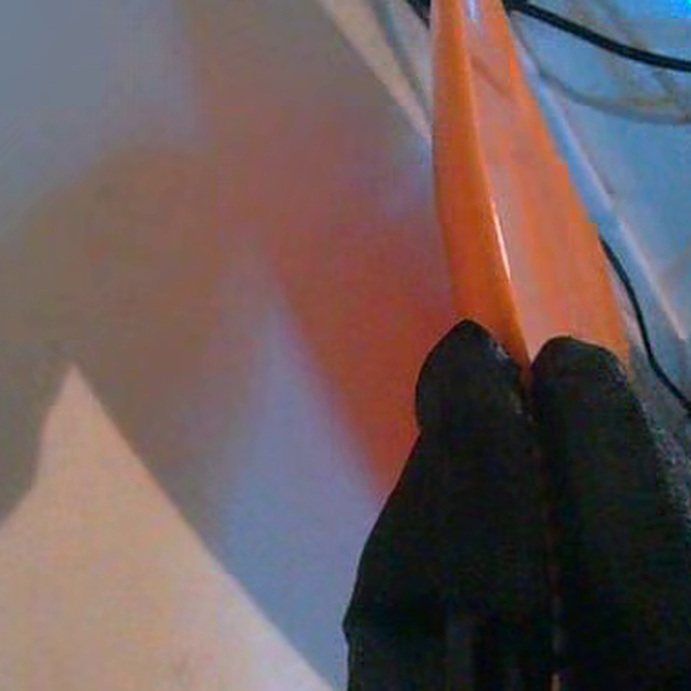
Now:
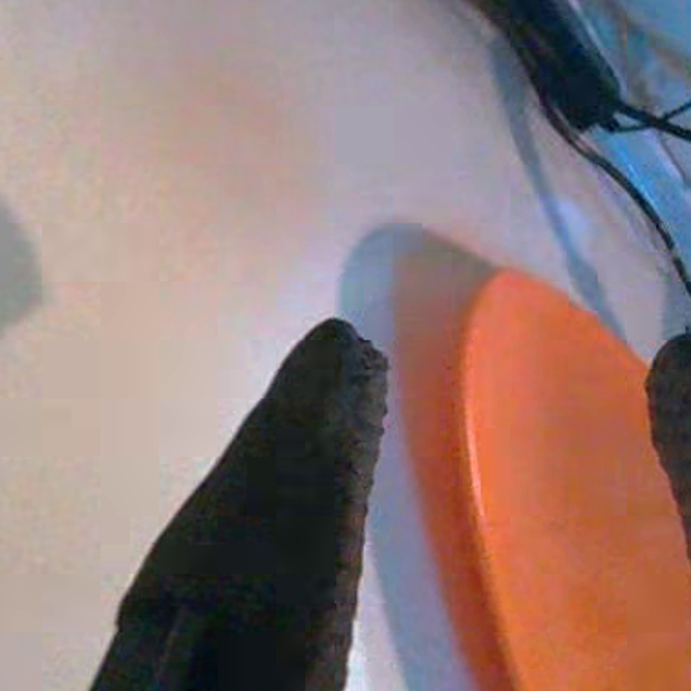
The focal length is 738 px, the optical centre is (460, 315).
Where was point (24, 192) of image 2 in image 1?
out of view
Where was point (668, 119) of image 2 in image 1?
[522, 6]
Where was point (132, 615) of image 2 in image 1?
on the gripper
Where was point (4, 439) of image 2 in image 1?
out of view
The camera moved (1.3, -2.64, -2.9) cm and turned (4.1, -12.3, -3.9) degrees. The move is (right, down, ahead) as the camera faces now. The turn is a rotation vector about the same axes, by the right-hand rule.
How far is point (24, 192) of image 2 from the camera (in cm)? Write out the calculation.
In image 1: out of view, so can't triangulate
Depth: about 12.8 cm
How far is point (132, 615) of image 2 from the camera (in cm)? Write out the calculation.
In image 1: it moves with the camera, so can't triangulate
Depth: about 5.9 cm
